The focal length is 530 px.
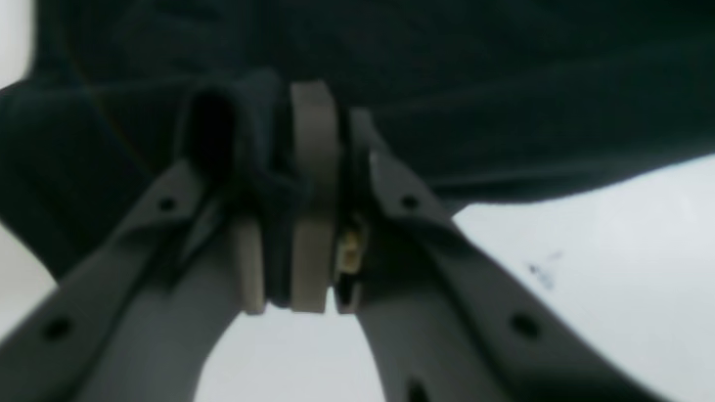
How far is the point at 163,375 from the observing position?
0.08 metres

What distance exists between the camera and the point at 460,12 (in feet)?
0.68

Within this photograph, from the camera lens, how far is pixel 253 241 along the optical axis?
98mm

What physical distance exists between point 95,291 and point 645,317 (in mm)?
238

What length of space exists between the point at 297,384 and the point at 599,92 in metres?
0.16

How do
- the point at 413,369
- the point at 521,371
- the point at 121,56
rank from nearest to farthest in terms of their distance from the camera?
the point at 521,371
the point at 413,369
the point at 121,56

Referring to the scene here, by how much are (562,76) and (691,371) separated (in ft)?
0.45

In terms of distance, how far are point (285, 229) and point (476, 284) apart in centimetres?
4.0

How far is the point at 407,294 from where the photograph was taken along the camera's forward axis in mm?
84

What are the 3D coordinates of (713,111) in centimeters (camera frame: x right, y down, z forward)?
(13.6, -3.6, 21.8)

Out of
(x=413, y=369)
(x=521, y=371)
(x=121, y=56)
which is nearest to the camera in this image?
(x=521, y=371)

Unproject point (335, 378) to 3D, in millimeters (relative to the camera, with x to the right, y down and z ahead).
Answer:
(-10, 69, 217)

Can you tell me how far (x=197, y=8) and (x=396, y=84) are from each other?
0.08m

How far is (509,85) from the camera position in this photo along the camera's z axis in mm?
205

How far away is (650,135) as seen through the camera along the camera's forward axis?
214 millimetres

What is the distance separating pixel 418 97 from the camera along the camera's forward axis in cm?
19.8

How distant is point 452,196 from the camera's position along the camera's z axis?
0.20 m

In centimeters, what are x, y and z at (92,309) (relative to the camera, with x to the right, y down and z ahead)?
(-3.2, 1.3, 6.3)

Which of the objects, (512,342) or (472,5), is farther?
(472,5)

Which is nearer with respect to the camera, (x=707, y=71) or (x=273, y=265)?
(x=273, y=265)

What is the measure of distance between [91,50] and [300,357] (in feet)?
0.47

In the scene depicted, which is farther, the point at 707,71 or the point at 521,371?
the point at 707,71

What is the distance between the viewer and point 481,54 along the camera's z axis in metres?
0.21
